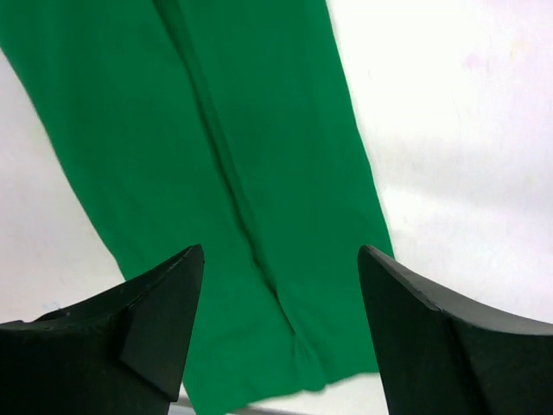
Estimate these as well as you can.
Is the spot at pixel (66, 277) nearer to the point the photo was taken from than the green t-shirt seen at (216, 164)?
no

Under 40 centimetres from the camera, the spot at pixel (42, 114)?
yes

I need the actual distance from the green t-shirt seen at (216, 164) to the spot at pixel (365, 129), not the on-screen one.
119 millimetres

